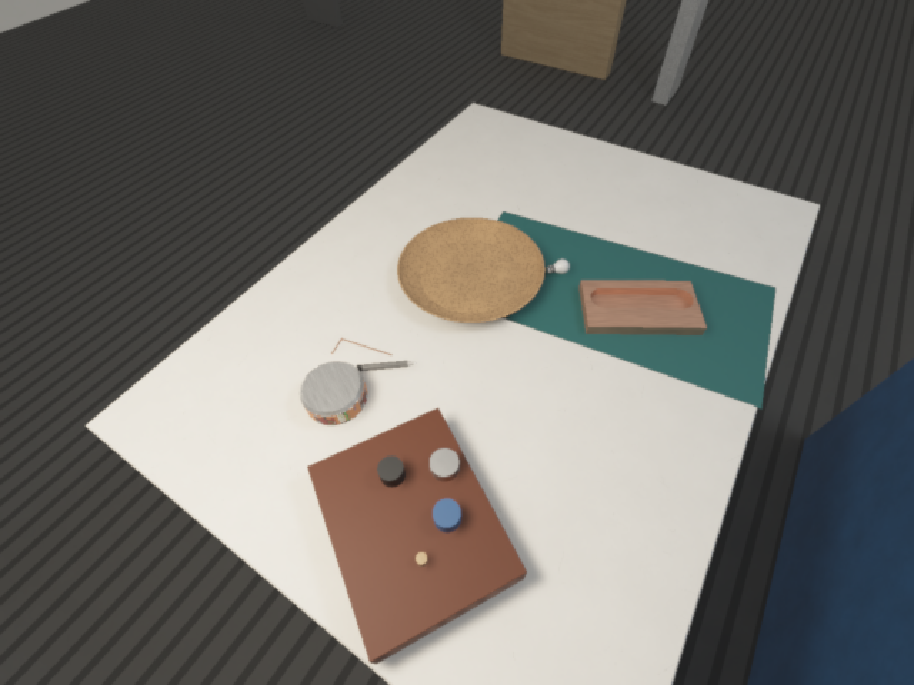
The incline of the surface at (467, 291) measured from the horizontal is 0°.
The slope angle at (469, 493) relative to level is 0°.
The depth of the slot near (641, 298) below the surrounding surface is 1.5 centimeters.
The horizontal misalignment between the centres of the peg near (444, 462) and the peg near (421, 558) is 10.2 centimeters.
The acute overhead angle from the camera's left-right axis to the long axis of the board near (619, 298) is 2°.
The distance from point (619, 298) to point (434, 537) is 45.7 centimeters.
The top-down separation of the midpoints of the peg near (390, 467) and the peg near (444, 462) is 6.0 centimeters.
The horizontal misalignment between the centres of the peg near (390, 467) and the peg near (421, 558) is 9.8 centimeters.
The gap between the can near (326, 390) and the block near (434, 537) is 5.3 centimeters.
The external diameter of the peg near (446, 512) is 3.0 centimeters.
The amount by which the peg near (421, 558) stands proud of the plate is 1.1 centimeters.
